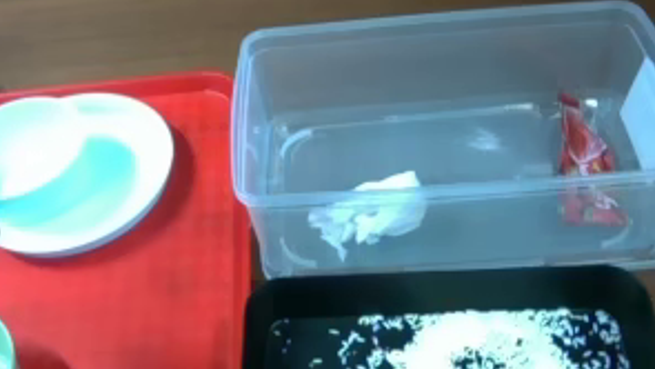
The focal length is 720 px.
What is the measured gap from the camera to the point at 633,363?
0.477 meters

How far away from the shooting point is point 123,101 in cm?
65.7

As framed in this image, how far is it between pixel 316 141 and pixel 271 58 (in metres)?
0.088

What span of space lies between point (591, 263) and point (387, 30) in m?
0.236

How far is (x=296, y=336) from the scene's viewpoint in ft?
1.677

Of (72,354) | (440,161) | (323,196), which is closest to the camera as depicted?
(323,196)

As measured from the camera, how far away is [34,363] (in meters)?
0.510

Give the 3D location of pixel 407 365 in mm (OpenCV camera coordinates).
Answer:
(55, 125, 491)

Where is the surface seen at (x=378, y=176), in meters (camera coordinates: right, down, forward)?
(0.042, -0.006, 0.607)

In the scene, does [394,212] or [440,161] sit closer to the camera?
[394,212]

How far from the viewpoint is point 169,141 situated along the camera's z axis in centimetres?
62.0

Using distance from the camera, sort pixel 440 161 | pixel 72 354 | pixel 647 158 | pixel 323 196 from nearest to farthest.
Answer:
pixel 323 196 → pixel 72 354 → pixel 647 158 → pixel 440 161

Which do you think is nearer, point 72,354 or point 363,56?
point 72,354

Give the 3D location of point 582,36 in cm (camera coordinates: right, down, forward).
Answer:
(20.3, -11.6, 58.8)

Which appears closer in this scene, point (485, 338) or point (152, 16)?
point (485, 338)

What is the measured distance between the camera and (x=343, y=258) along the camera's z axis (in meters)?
0.533

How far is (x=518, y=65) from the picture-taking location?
0.610 meters

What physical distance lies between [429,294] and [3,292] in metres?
0.331

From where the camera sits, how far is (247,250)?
22.17 inches

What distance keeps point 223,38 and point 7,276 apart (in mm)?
329

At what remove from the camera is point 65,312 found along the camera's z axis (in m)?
0.538

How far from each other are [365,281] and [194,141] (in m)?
0.231

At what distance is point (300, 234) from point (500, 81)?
0.236 m
